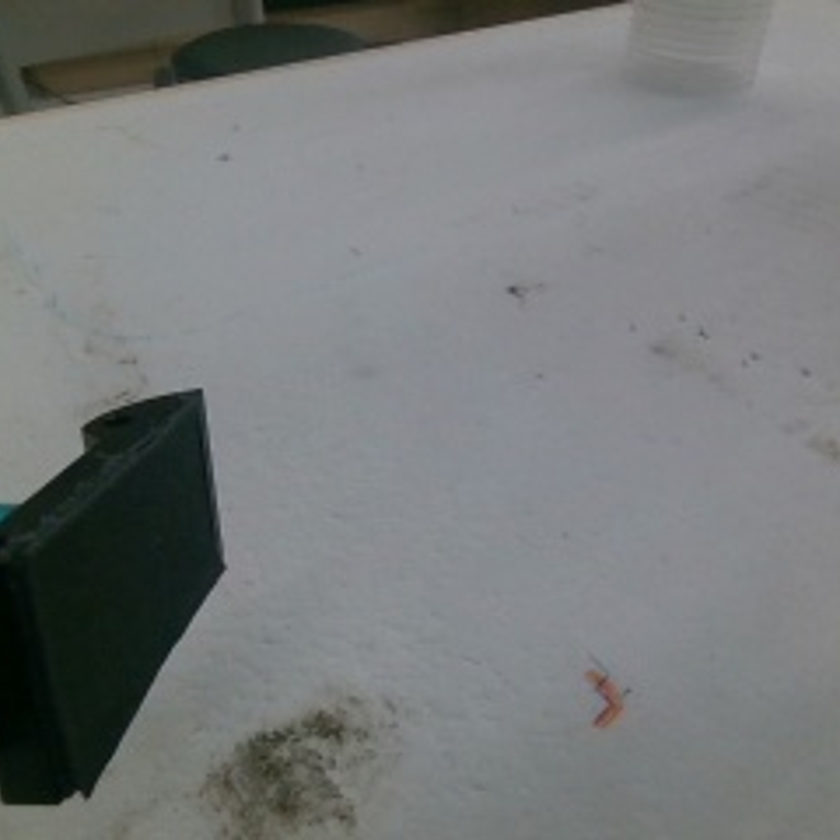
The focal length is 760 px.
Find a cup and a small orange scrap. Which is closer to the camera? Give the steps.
Cup: pixel (698, 40), depth: about 37.4 cm
Small orange scrap: pixel (600, 677), depth: about 13.8 cm
Compare the depths: 13.8 < 37.4
Closer: small orange scrap
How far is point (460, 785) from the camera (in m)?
0.12
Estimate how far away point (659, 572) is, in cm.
15.7
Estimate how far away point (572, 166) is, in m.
0.32
